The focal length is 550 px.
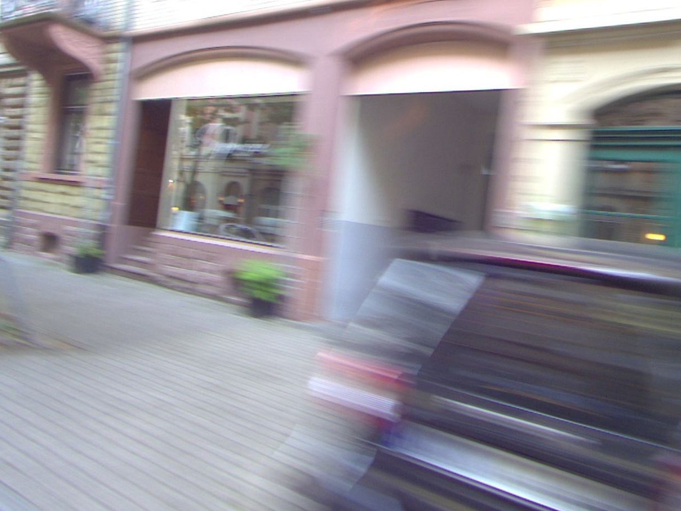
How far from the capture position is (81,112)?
12.0 metres

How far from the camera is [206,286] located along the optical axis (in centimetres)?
916

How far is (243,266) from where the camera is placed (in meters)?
8.22

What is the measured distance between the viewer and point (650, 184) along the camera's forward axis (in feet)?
33.9

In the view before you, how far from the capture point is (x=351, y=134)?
8.36 metres

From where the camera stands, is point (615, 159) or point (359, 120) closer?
point (615, 159)

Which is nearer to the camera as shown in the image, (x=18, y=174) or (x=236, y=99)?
(x=236, y=99)

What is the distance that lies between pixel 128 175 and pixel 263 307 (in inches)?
193

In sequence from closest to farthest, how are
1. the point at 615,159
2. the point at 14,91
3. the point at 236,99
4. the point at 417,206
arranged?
the point at 615,159 → the point at 236,99 → the point at 417,206 → the point at 14,91

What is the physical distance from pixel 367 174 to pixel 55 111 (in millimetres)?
7817

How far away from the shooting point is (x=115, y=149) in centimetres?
1089

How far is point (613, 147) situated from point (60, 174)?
11341 mm

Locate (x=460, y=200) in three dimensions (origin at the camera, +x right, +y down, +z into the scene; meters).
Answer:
(2.65, -1.17, 11.86)

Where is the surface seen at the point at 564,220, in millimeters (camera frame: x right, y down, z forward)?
(2422, -361, 5757)

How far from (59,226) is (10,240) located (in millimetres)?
2020

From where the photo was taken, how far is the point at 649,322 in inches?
57.2

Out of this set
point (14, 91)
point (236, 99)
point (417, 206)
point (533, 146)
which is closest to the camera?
point (533, 146)

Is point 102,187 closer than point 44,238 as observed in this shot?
Yes

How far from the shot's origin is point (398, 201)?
9.69 meters

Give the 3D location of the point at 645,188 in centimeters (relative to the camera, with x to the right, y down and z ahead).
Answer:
(619, -131, 1071)

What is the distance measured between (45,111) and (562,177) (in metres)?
11.3

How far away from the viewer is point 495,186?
14138 millimetres

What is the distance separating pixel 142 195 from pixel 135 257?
1.20 m
